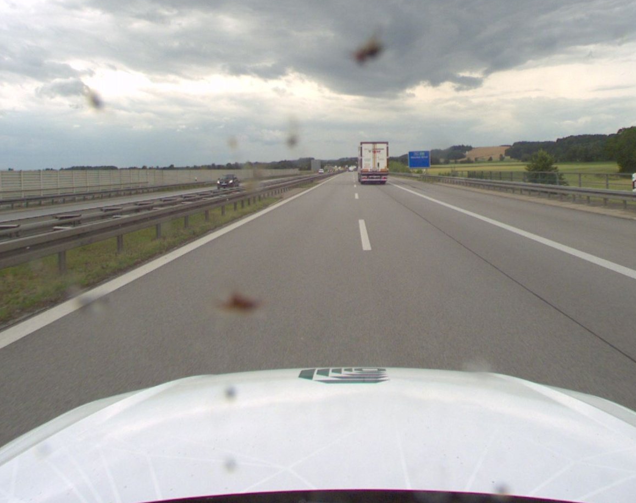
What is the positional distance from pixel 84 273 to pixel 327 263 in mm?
3642

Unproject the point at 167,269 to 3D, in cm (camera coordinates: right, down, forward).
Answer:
(-234, 24, 856)

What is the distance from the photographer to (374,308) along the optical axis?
20.1 feet

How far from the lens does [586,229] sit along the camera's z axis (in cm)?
1328

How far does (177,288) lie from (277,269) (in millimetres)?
1654

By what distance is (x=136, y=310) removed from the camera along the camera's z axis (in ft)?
20.2

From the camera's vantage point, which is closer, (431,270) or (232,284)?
(232,284)

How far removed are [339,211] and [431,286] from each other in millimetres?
13264

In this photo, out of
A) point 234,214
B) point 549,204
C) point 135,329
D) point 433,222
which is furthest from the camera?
point 549,204

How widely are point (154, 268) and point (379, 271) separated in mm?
3537

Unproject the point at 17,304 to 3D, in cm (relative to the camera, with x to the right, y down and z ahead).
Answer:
(-343, 56, 641)

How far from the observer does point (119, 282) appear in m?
7.67

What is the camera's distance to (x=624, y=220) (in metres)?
14.8

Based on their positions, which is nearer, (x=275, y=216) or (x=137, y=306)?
(x=137, y=306)

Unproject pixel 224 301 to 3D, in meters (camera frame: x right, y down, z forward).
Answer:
(-1.08, 0.55, 6.45)

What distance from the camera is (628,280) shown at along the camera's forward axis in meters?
7.12

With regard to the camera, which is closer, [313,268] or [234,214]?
[313,268]

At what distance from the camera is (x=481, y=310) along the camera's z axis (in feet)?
19.0

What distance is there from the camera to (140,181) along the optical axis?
50.3 meters

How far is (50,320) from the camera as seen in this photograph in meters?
5.84

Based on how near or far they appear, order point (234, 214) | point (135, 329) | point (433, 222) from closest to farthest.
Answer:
point (135, 329) → point (433, 222) → point (234, 214)

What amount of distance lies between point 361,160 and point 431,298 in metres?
42.2

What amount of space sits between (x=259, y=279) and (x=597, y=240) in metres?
7.51
